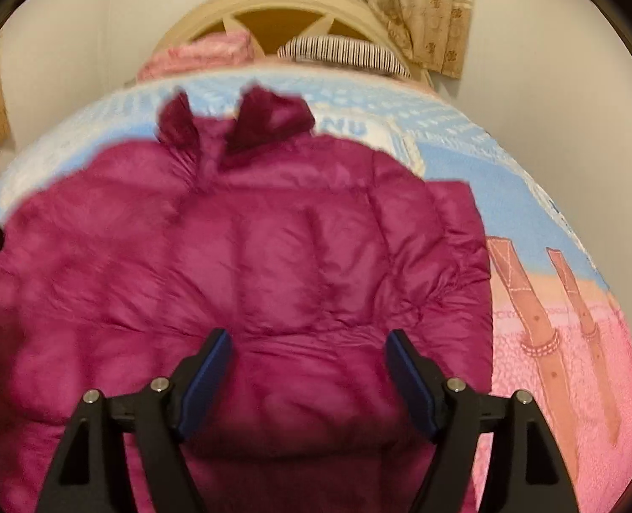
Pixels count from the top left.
Query: Is the striped pillow at (343, 53) out past 500 millimeters from the camera? (Y/N)
Result: Y.
Query: If I'm looking through this camera, how far away is the puffer jacket at (246, 272)?
Result: 131 millimeters.
Query: For the spot at (126, 427) and the spot at (511, 224), whose distance to the camera is larger?
Result: The spot at (511, 224).
Query: Compare the depth of the spot at (345, 321) and the spot at (307, 198); which is closer to the camera?
Result: The spot at (345, 321).
Query: Estimate depth: the spot at (152, 392).
Result: 60 millimeters.
Query: What depth would a depth sensor at the camera report for the spot at (200, 451)?
Result: 76 millimeters.
Query: distance the spot at (307, 198) and the puffer jacket at (246, 272)
Result: 73 millimeters.
